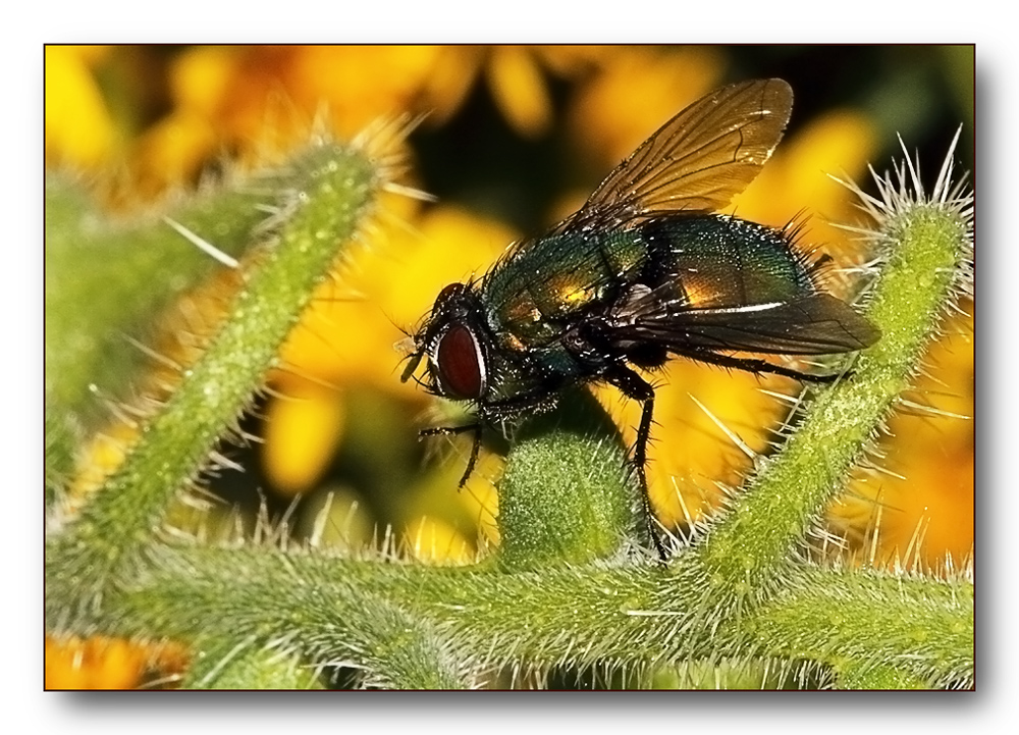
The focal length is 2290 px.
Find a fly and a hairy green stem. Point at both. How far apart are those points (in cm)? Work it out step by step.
Fly: at (643, 282), depth: about 5.1 cm
Hairy green stem: at (213, 381), depth: about 5.2 cm
Gap across the image: about 1.0 cm
Depth gap = 5.2 - 5.1 = 0.1 cm
Total distance = sqrt(gap across the image^2 + depth gap^2) = sqrt(1.0^2 + 0.1^2) = 1.0 cm
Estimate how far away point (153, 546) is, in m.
0.052
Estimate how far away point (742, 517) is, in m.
0.049
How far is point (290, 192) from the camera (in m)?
0.055
